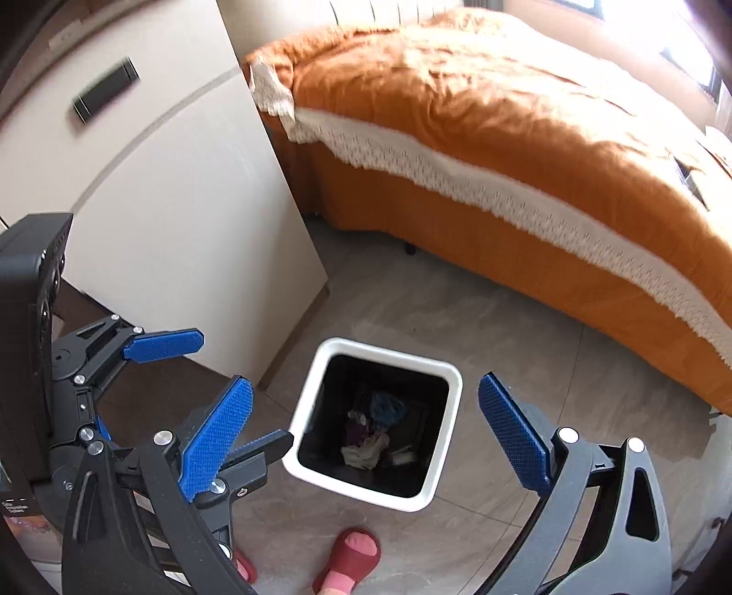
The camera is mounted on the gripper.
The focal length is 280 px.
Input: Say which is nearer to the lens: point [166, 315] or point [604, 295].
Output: point [166, 315]
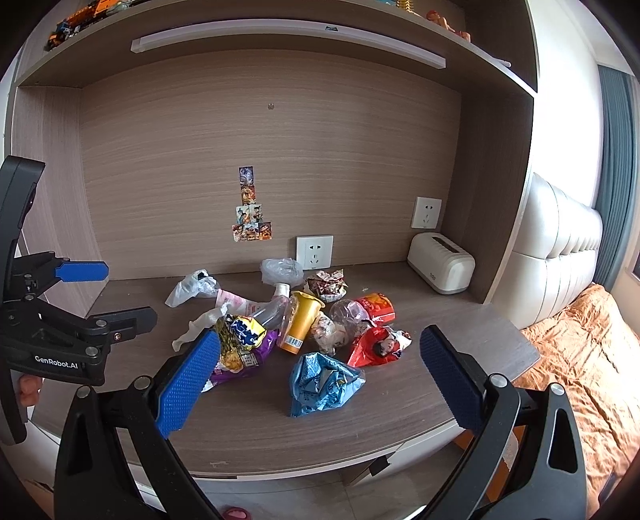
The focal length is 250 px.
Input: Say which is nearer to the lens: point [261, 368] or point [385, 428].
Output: point [385, 428]
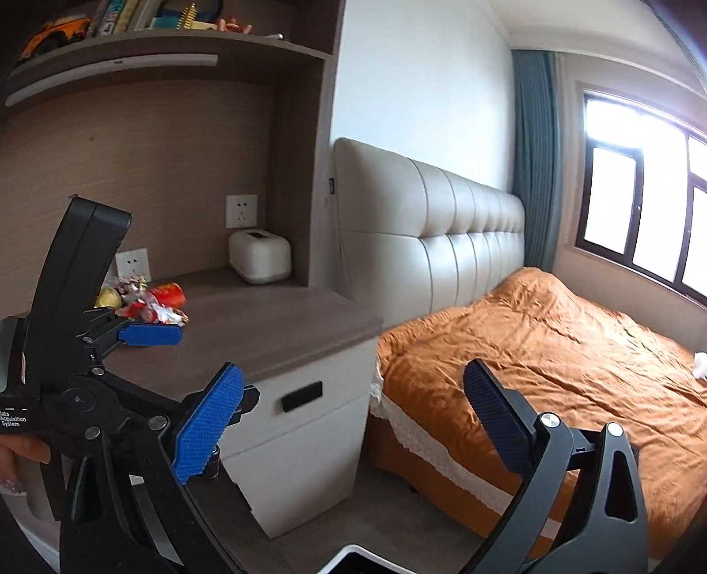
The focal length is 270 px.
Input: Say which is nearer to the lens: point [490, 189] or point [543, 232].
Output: point [490, 189]
